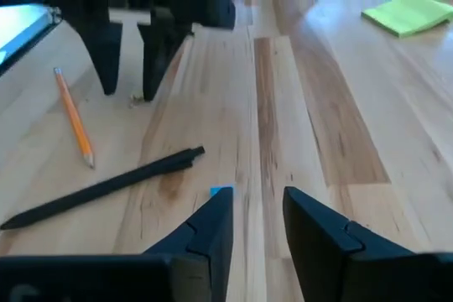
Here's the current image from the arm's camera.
### Give the horizontal offset in the image from the fingertips to the dark pen at (106, 189). (Unit: meters)
0.104 left

### How much farther forward along the tool axis is the dark pen at (106, 189) than the fingertips in meters? Number only.
0.077

